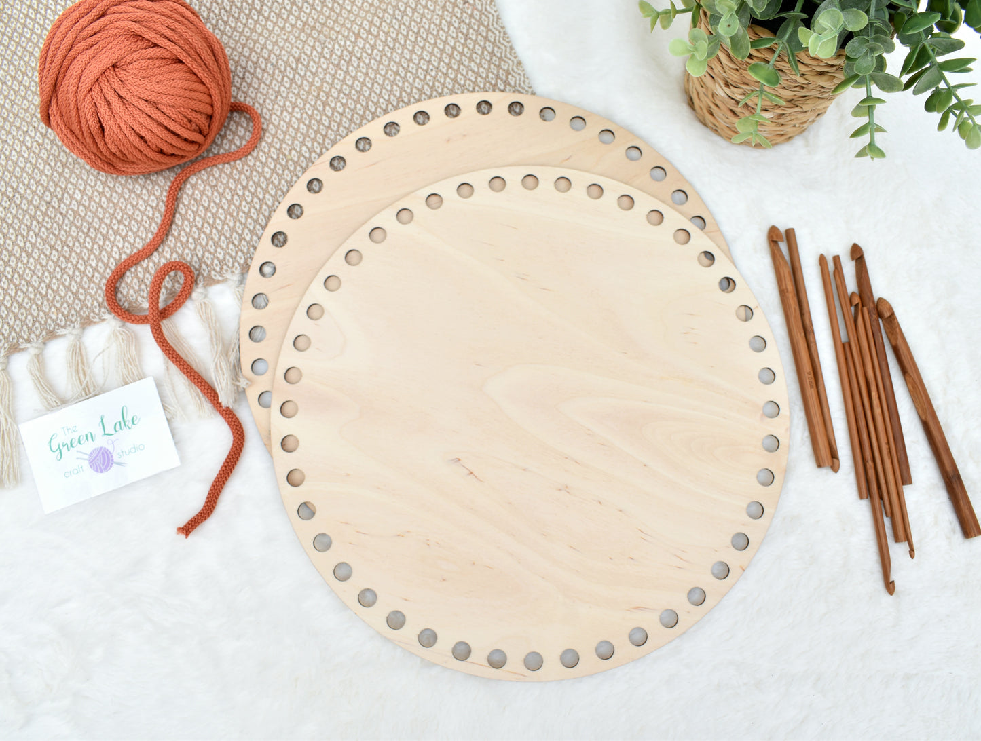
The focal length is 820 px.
What's the camera's distance to the wooden disc with holes at column 531, row 421? Roughly is fine. From the lens, the wooden disc with holes at column 531, row 421 is about 0.47 m away.
What's the camera depth reading for the wicker basket? Roughly is fine. From where the picture was taken, the wicker basket is about 0.46 m away.
Can you measure the wooden disc with holes at column 531, row 421 to the bamboo crochet hook at column 811, row 344? Roughly is fine. A string stretched from the wooden disc with holes at column 531, row 421 to the bamboo crochet hook at column 811, row 344 would measure 0.18 m.
what is distance between the white business card at column 98, row 445 and the wooden crochet hook at column 800, row 350
Roughly is fine. The distance of the white business card at column 98, row 445 from the wooden crochet hook at column 800, row 350 is about 0.43 m.
From the camera, how far is the wooden crochet hook at column 800, row 350? Roughly is fine. From the viewpoint of this photo, the wooden crochet hook at column 800, row 350 is 0.50 m away.
